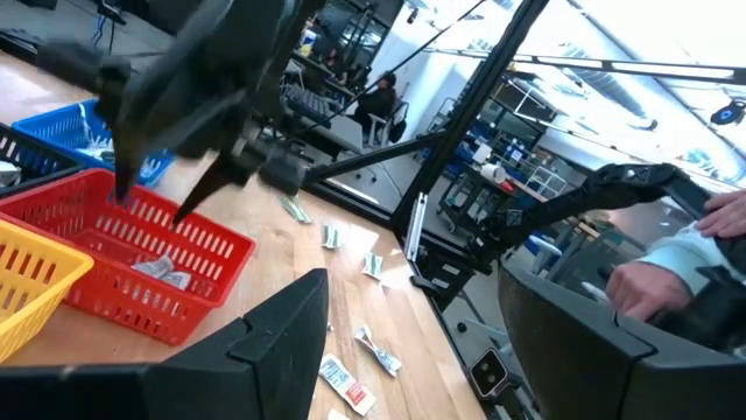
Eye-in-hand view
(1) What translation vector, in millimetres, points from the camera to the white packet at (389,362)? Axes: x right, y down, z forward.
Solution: (15, 158, 402)
